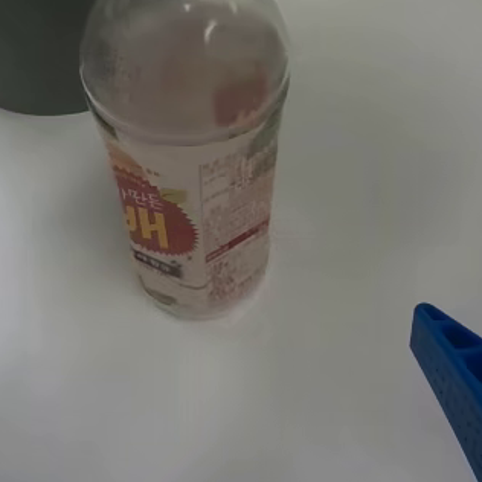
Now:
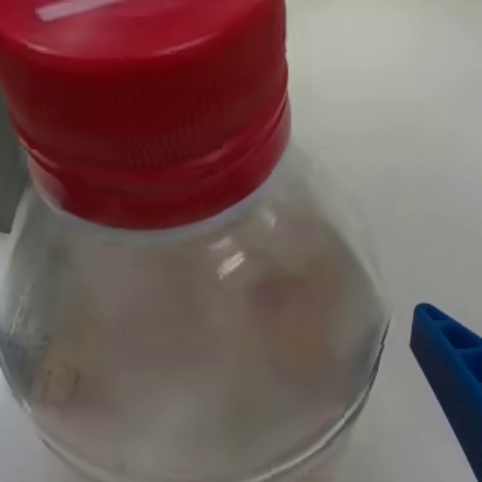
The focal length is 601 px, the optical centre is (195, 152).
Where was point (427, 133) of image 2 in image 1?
[347, 34]
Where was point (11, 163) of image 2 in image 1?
[33, 48]
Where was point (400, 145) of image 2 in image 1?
[326, 43]
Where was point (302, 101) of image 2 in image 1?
hidden
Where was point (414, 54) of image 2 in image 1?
out of view
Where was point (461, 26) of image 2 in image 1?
out of view
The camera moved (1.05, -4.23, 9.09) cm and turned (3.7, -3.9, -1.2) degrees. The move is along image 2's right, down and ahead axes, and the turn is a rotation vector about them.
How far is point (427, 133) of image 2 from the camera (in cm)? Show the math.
Same point in image 1: (347, 34)
Lens distortion: small
With the camera's turn undone = (347, 34) rotated by (-3.7, 3.9, 1.2) degrees = (392, 76)
Shift in y = 76 - 133 = -57 px
Pixels from centre = 76 - 152 = -76 px
Depth = (focal length * move down - pixels from centre * move ahead) / shift = (601 * (-4.23) - (-76) * 9.09) / (-57) = (-2542.23 - (-690.84)) / (-57) = -1851.39 / (-57) = 32.5 cm
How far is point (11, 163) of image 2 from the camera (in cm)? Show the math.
Same point in image 1: (33, 48)
Lens distortion: small
With the camera's turn undone = (33, 48) rotated by (-3.7, 3.9, 1.2) degrees = (79, 86)
Shift in y = 86 - 163 = -77 px
Pixels from centre = 86 - 152 = -66 px
Depth = (focal length * move down - pixels from centre * move ahead) / shift = (601 * (-4.23) - (-66) * 9.09) / (-77) = (-2542.23 - (-599.94)) / (-77) = -1942.29 / (-77) = 25.2 cm
